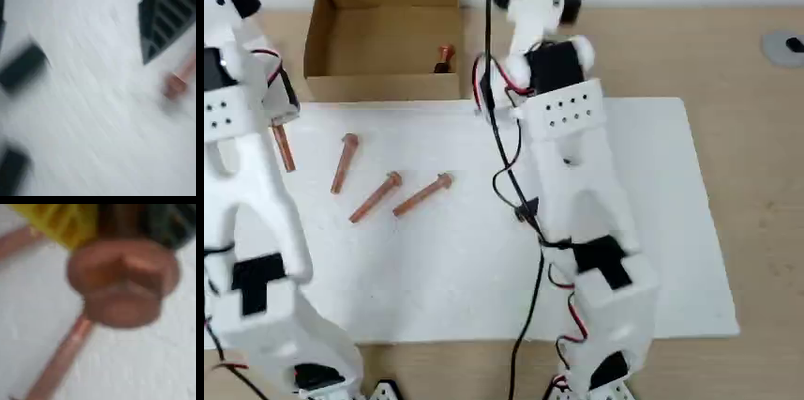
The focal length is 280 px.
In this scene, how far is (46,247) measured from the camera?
10.80 inches

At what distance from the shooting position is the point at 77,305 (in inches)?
10.73

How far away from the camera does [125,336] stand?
0.876ft

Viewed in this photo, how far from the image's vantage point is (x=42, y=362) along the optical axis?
0.913ft

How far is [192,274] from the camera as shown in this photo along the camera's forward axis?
0.846 ft

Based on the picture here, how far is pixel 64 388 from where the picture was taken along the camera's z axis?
277 mm
